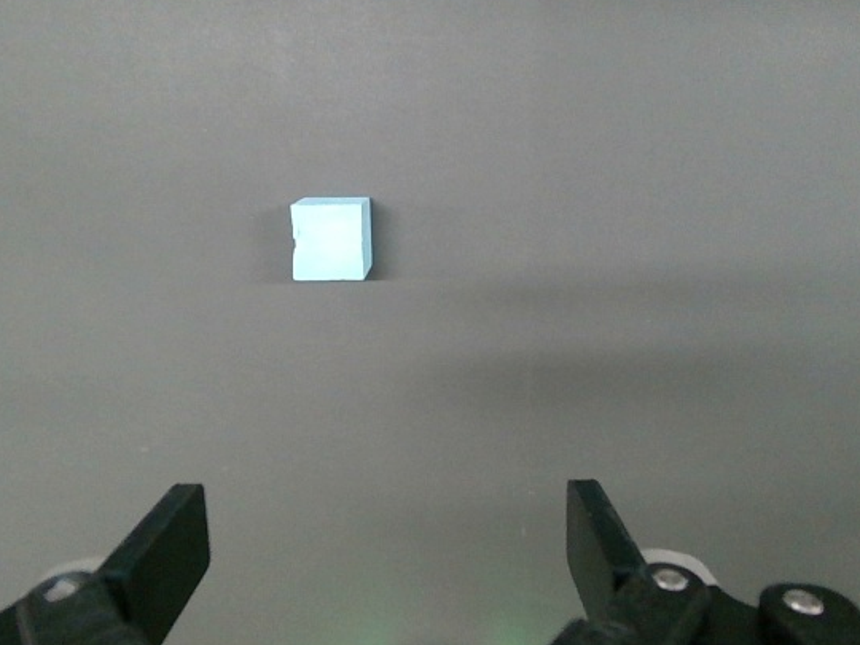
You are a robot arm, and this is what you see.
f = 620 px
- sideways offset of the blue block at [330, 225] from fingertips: 2.7 inches left
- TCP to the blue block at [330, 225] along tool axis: 13.1 inches
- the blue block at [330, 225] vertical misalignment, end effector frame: 3.3 inches up
